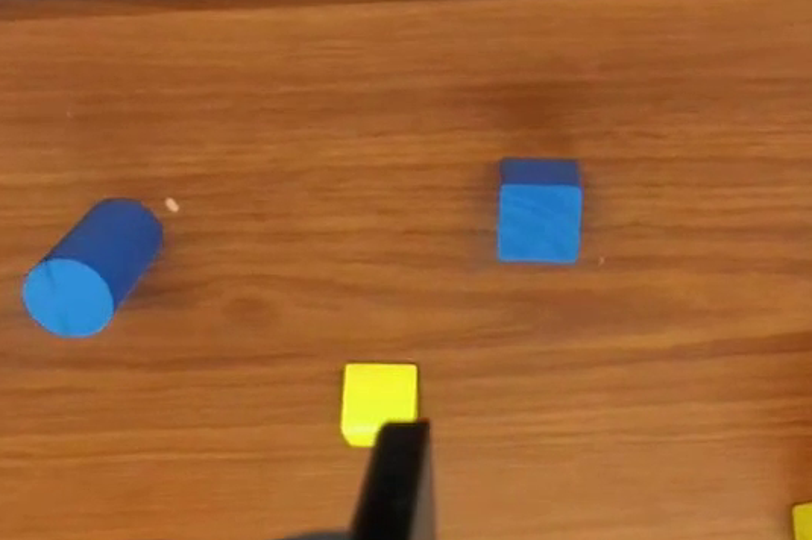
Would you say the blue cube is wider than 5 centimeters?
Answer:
no
